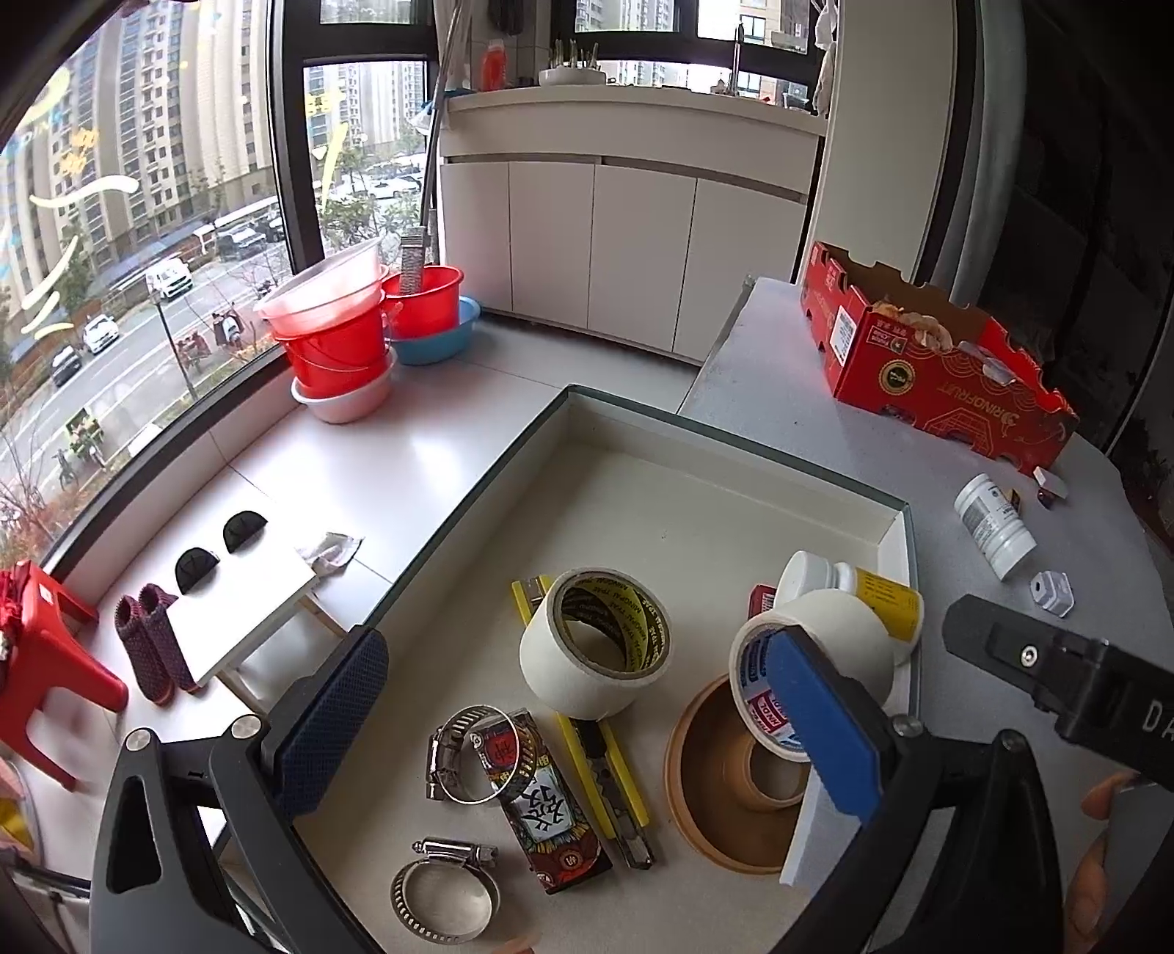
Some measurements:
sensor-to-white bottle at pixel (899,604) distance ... 14.1 centimetres
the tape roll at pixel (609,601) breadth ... 4.3 centimetres
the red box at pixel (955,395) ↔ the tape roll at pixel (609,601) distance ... 35.6 centimetres
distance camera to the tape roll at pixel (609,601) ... 16.6 centimetres
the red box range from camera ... 27.7 centimetres
